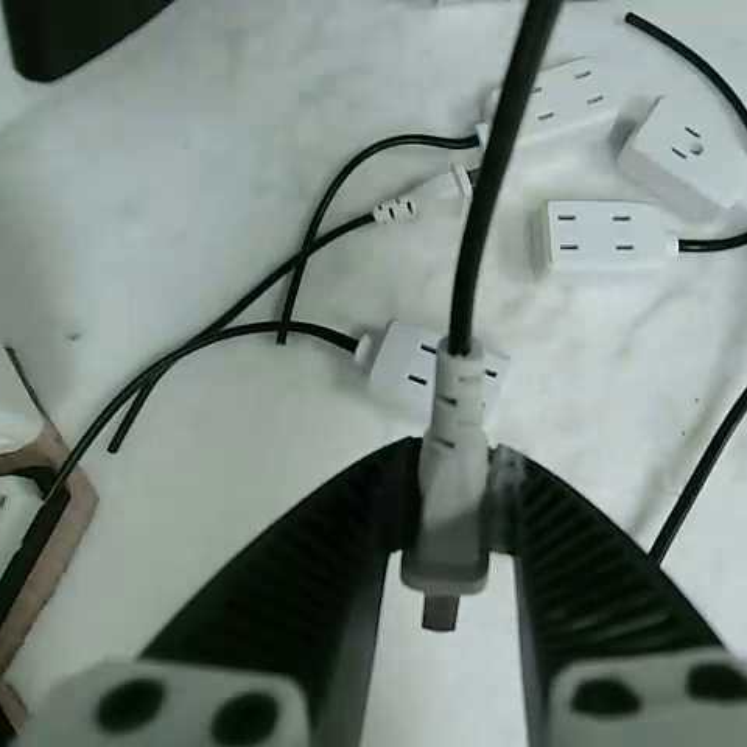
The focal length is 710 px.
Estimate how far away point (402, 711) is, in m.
0.233
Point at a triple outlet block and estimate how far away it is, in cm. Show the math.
Pixel: (609, 237)
Endpoints: (609, 199), (611, 273)
Size in pixels = sqrt((611 - 609)^2 + (273 - 199)^2) = 74 px
Actual size ≈ 3.1 cm
Distance = focal length * actual size / size in pixels = 710 * 3.1 / 74 = 29.7 cm
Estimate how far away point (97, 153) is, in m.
0.276
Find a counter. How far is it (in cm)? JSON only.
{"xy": [209, 187], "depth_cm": 27.8}
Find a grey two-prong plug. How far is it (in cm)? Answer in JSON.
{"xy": [445, 539], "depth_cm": 12.2}
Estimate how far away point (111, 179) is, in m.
0.274
